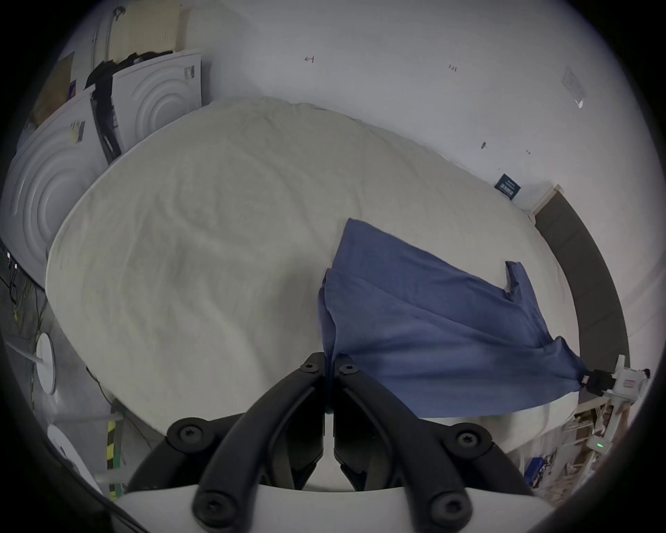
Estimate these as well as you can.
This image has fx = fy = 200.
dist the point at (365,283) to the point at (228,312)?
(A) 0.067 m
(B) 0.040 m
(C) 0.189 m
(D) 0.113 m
C
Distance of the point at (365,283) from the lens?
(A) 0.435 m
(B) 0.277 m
B
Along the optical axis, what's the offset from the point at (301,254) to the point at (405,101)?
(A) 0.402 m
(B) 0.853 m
A
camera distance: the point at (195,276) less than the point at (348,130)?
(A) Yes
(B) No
A
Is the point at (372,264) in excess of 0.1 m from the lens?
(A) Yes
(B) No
A
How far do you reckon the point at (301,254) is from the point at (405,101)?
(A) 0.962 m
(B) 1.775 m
A
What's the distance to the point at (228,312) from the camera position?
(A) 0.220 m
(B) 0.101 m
A
